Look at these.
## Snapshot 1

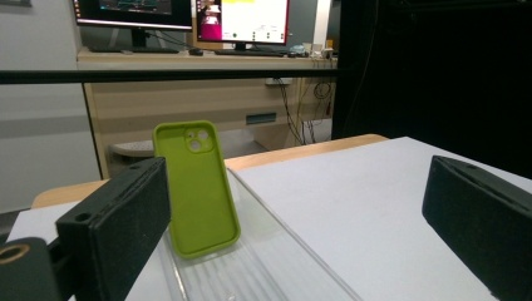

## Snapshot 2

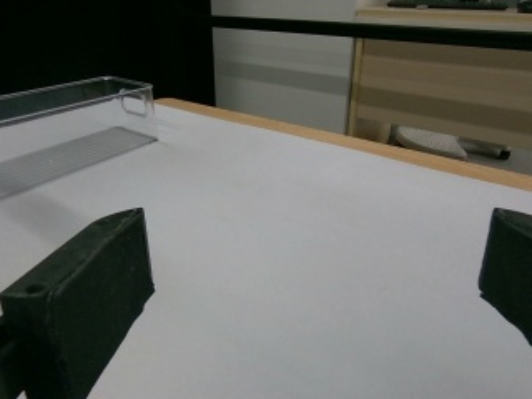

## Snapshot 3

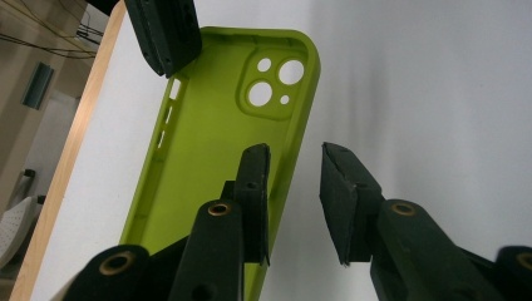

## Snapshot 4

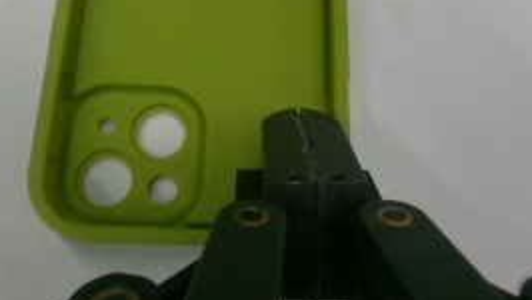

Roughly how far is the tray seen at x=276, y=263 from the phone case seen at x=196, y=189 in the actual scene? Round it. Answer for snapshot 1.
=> around 12 centimeters
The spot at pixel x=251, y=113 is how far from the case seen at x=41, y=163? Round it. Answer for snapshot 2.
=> around 152 centimeters
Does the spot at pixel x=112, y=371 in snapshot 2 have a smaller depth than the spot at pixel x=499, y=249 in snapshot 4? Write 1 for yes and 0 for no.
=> 0
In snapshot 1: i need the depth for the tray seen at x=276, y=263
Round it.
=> around 29 centimeters
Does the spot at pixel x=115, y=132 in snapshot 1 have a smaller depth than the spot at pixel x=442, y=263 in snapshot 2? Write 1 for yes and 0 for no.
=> 0
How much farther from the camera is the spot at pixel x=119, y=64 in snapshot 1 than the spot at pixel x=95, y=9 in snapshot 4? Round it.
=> 110 centimeters
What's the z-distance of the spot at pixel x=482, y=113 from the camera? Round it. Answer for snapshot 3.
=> around 16 centimeters
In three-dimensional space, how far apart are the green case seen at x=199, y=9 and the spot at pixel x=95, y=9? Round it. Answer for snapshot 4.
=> around 3 centimeters
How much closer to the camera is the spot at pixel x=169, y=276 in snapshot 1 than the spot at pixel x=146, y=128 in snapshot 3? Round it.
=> 5 centimeters
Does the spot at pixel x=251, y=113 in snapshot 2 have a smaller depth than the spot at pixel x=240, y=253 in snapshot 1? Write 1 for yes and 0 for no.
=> 0
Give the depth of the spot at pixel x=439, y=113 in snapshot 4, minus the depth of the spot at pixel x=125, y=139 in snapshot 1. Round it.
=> -126 centimeters
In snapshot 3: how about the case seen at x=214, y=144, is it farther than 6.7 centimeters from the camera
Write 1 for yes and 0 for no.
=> 1
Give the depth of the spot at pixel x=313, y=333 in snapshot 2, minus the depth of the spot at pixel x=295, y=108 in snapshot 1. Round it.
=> -160 centimeters
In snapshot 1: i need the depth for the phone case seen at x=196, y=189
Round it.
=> around 32 centimeters
